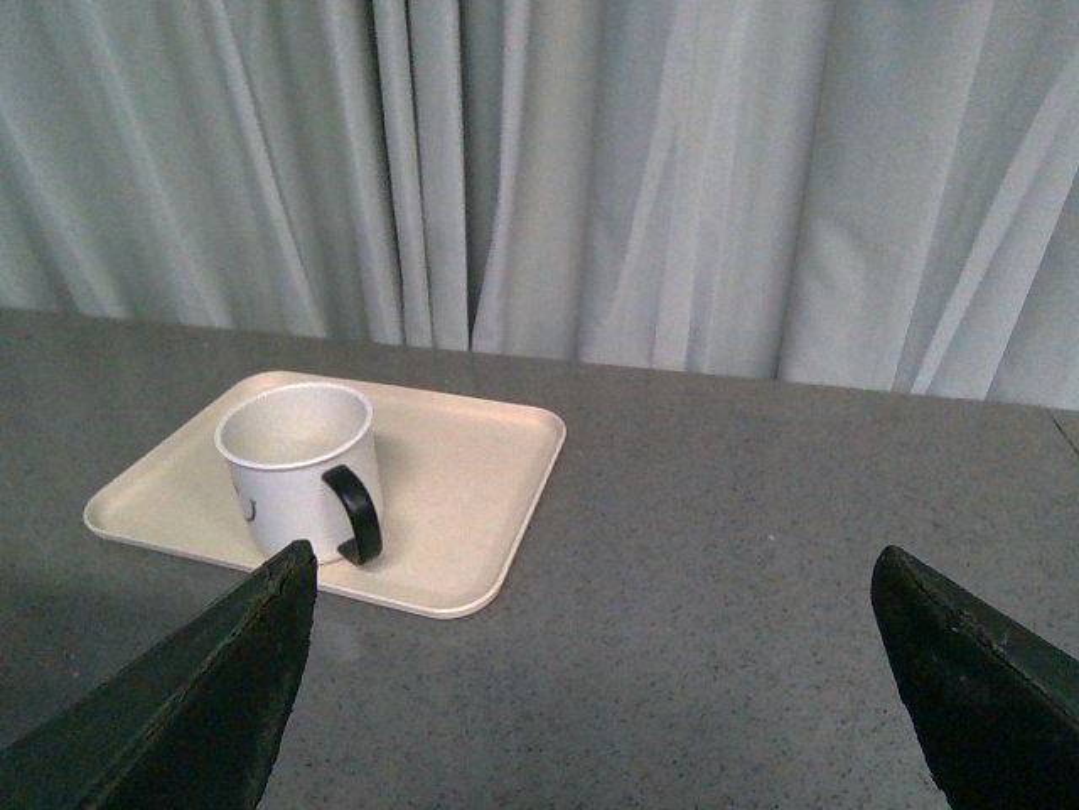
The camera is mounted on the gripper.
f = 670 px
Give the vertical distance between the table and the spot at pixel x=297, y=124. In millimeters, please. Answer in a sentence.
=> Measured up from the table, the spot at pixel x=297, y=124 is at 211 millimeters.
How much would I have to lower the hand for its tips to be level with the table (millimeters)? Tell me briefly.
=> The fingertips are 237 millimeters off the table.
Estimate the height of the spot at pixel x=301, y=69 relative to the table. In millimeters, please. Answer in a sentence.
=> Relative to the table, the height of the spot at pixel x=301, y=69 is 257 millimeters.
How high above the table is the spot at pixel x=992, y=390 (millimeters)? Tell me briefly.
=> The spot at pixel x=992, y=390 is 18 millimeters above the table.
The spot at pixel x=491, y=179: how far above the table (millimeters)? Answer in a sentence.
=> Relative to the table, the height of the spot at pixel x=491, y=179 is 174 millimeters.
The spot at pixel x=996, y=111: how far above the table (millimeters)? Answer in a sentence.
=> Relative to the table, the height of the spot at pixel x=996, y=111 is 239 millimeters.
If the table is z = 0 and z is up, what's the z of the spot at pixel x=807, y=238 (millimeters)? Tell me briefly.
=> The spot at pixel x=807, y=238 is 139 millimeters above the table.
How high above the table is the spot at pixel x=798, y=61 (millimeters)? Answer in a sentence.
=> Measured up from the table, the spot at pixel x=798, y=61 is at 266 millimeters.
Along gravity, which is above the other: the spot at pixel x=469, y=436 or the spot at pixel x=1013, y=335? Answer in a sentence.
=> Of the spot at pixel x=469, y=436 and the spot at pixel x=1013, y=335, the spot at pixel x=1013, y=335 is higher.
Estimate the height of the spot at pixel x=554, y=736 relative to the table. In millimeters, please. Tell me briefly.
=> The spot at pixel x=554, y=736 is 0 millimeters above the table.
